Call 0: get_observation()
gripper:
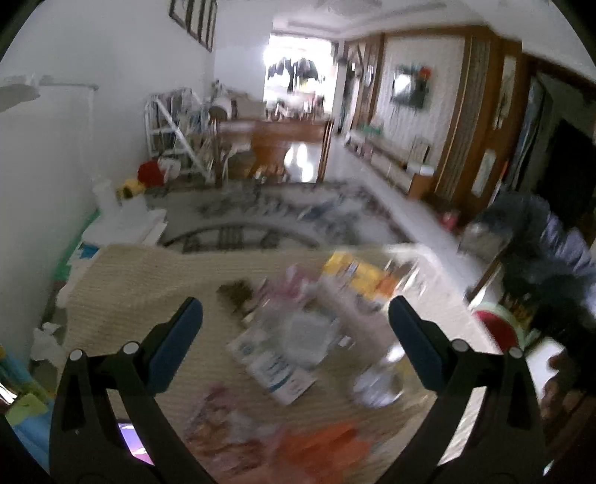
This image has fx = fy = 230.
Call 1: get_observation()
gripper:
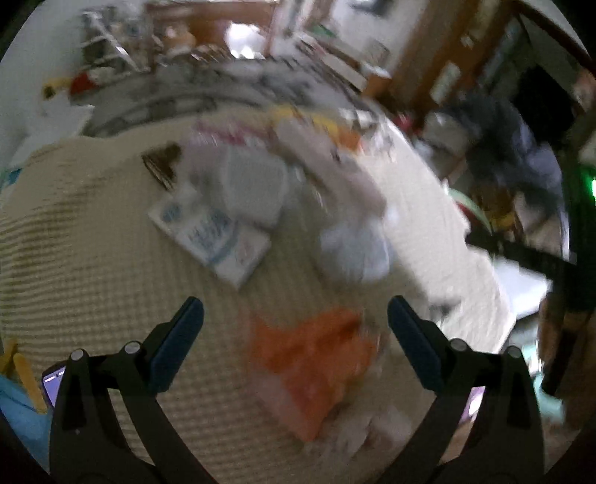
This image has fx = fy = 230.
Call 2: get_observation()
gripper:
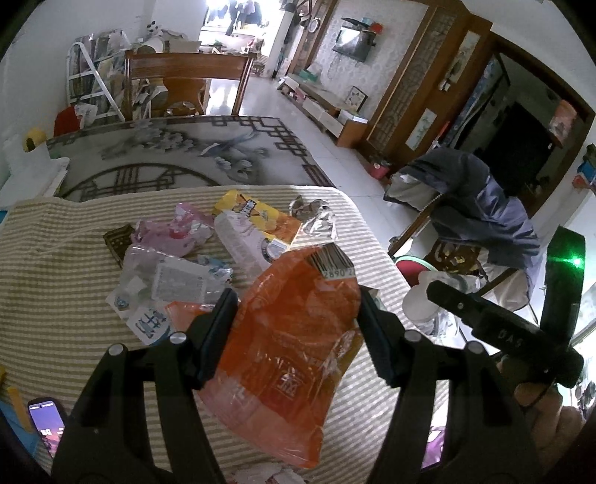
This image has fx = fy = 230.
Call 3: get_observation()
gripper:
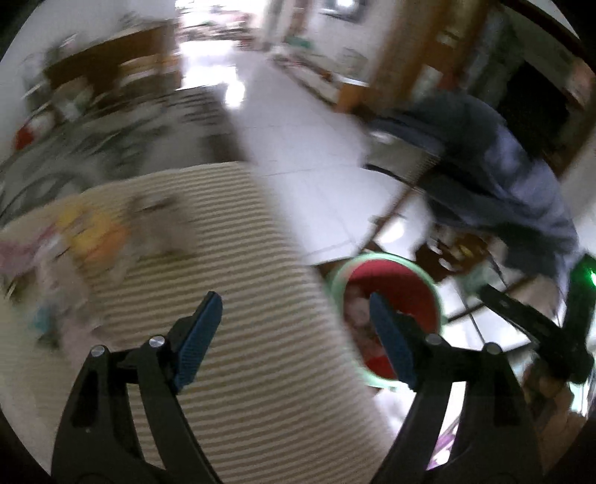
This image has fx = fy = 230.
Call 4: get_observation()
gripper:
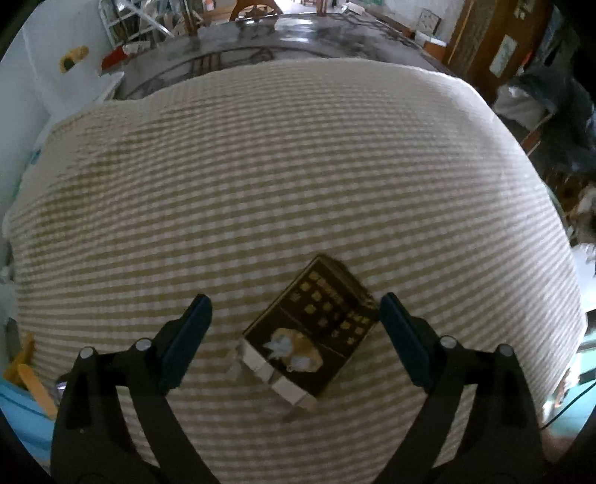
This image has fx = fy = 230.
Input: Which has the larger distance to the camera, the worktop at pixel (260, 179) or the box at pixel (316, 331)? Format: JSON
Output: {"value": "worktop"}
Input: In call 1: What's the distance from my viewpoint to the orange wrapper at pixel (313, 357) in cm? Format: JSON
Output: {"value_cm": 16.0}
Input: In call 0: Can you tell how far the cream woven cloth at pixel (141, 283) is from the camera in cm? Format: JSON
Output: {"value_cm": 32.6}
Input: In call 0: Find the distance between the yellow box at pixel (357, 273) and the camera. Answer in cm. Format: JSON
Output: {"value_cm": 38.8}
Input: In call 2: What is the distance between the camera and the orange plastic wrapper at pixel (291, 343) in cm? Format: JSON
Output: {"value_cm": 9.7}
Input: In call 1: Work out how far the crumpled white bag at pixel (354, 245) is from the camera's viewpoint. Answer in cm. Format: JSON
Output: {"value_cm": 19.6}
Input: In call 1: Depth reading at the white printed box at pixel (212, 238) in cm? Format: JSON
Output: {"value_cm": 18.2}
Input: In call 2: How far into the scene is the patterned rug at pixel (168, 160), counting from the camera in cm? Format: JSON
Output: {"value_cm": 41.2}
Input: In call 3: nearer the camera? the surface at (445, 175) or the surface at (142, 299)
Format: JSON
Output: {"value": "surface at (142, 299)"}
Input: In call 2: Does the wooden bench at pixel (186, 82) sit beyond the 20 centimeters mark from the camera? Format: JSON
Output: {"value": true}
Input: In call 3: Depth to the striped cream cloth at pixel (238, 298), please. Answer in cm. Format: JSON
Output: {"value_cm": 22.9}
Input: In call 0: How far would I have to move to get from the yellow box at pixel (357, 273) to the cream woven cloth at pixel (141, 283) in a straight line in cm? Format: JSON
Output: {"value_cm": 38.2}
